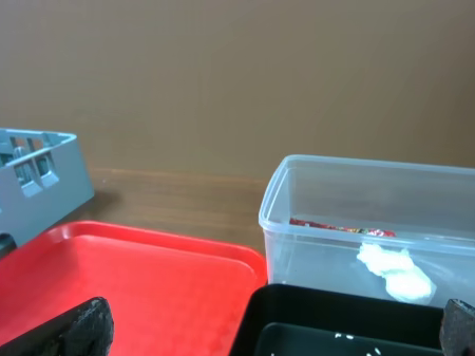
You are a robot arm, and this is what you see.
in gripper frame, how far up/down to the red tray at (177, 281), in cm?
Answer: Move the gripper 17.8 cm down.
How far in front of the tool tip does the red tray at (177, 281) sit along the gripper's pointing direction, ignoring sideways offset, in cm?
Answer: I'd say 22.8 cm.
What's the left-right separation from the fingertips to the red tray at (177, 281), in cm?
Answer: Should be 11.0 cm to the left.
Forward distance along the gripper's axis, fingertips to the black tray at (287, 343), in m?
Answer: That'd be 0.150 m.
